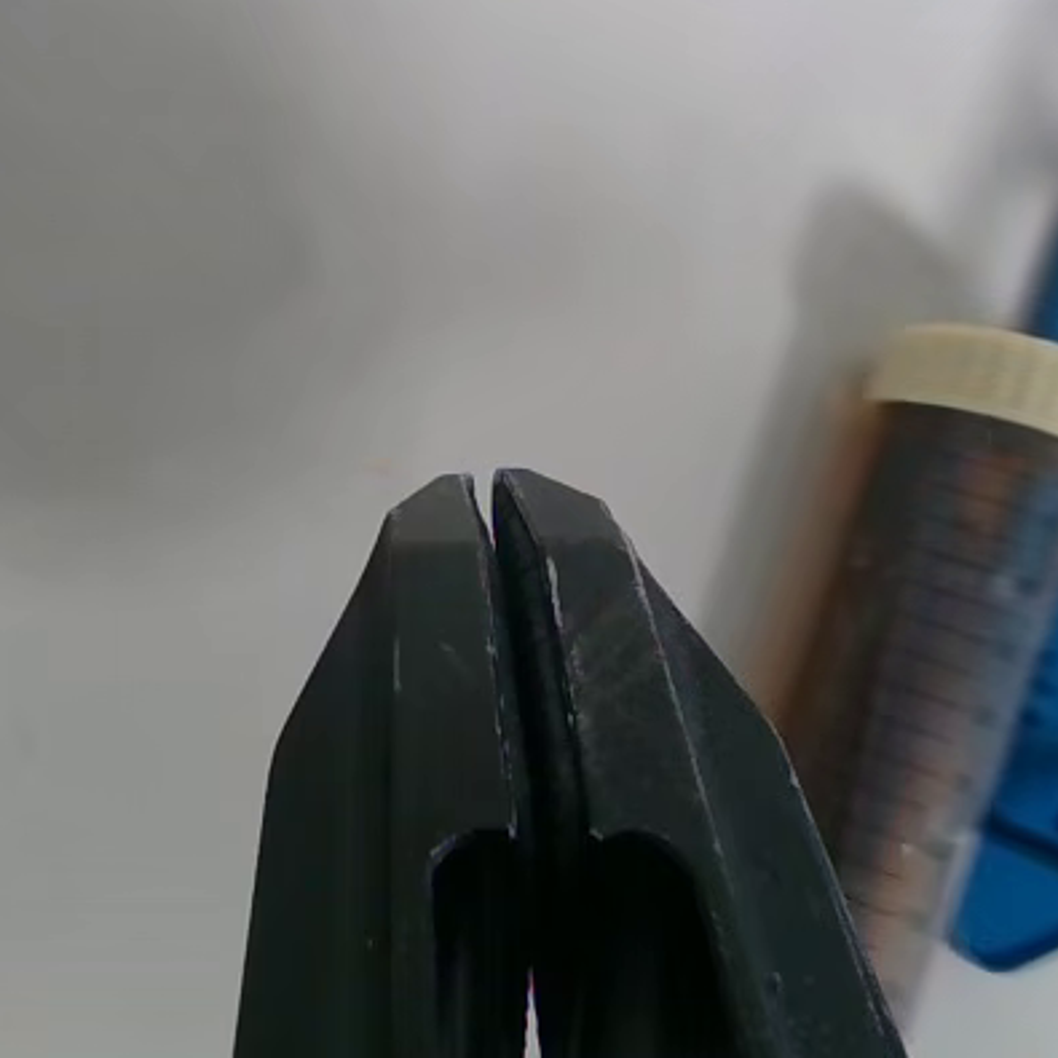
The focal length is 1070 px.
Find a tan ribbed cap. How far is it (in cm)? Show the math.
Pixel: (1013, 376)
Opposite edges: (1002, 419), (1027, 337)
Apparent span = sqrt((1027 - 1002)^2 + (419 - 337)^2) = 86 px
Physical span ≈ 1.2 cm
Depth = focal length * physical span / apparent span = 1070 * 1.2 / 86 = 14.9 cm
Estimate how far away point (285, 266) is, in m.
0.127
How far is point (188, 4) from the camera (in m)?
0.120
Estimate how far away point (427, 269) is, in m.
0.134
